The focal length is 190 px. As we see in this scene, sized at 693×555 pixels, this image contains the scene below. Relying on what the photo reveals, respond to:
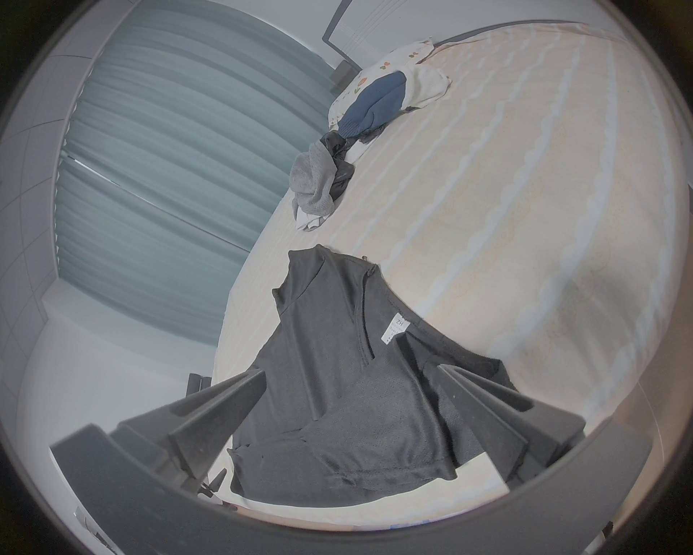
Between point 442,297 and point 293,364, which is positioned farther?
point 293,364

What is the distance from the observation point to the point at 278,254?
638 mm

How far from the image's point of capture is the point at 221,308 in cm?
191.1

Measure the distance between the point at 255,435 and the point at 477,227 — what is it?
521 mm

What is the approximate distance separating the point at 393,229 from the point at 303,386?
0.256 m

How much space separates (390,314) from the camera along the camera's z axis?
0.195m

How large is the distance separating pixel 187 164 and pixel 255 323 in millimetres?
1514

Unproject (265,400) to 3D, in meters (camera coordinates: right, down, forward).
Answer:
(-0.163, 0.249, 0.321)

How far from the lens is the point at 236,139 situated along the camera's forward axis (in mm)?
1099

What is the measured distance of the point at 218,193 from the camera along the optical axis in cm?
128.4

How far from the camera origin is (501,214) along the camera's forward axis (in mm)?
136

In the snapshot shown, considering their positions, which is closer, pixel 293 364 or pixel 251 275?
pixel 293 364

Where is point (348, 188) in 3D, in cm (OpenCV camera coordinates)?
(0.6, -20.5, 40.8)

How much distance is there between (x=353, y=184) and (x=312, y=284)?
24.5 centimetres

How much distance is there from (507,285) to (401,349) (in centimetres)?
10.2

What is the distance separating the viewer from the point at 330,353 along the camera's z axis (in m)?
0.239

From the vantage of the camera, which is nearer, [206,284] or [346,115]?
[346,115]

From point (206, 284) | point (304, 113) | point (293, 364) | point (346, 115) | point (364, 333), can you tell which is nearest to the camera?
point (364, 333)

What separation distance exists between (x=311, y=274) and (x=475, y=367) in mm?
300

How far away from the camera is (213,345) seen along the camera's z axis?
2206 millimetres

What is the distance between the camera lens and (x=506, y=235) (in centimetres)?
12.9

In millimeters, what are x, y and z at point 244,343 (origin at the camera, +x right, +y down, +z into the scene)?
(-344, 224, 569)

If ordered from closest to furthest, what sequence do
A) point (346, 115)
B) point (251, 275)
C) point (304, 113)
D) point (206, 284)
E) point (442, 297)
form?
point (442, 297) < point (346, 115) < point (251, 275) < point (304, 113) < point (206, 284)
